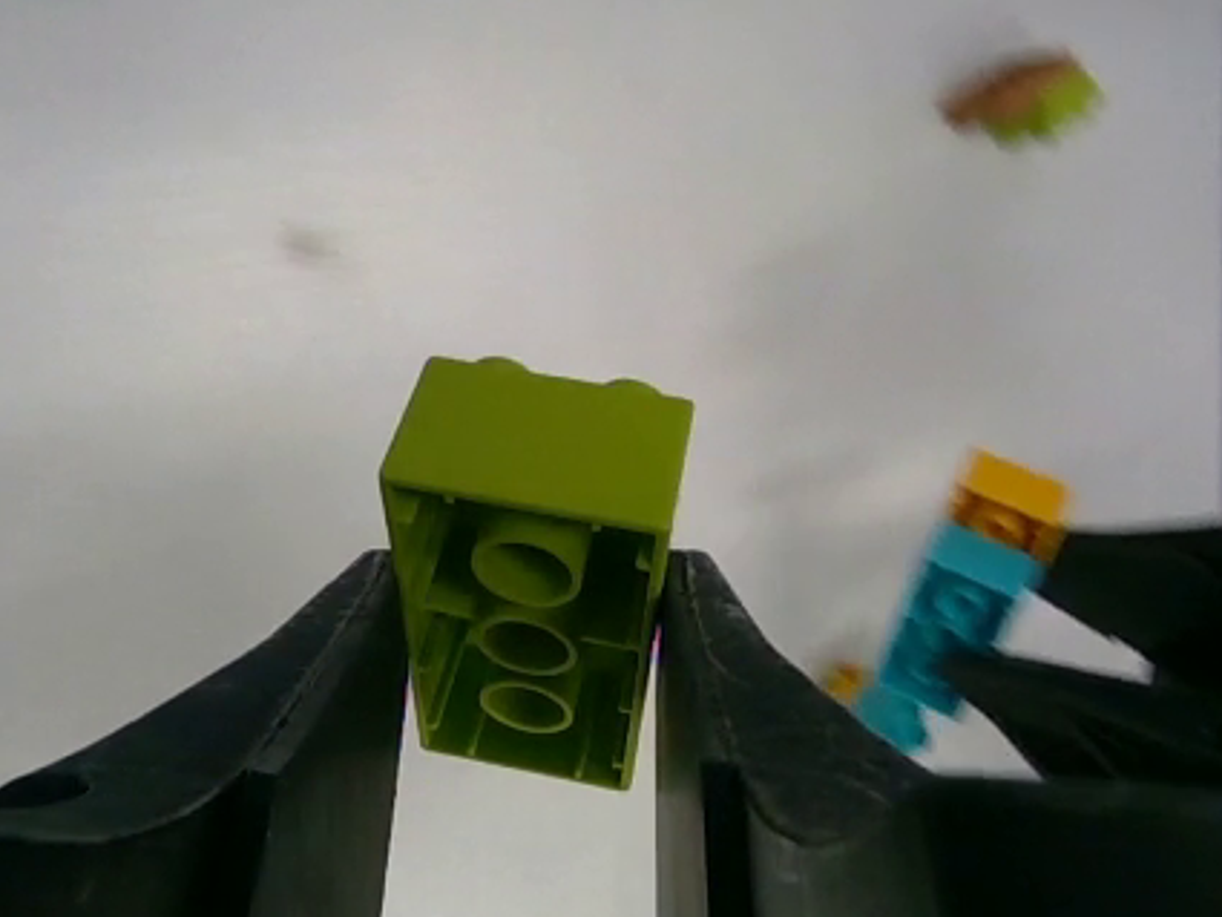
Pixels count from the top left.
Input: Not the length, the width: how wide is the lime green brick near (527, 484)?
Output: 3.1 centimeters
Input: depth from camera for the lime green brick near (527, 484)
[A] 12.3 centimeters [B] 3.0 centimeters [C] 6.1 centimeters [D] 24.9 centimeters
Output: A
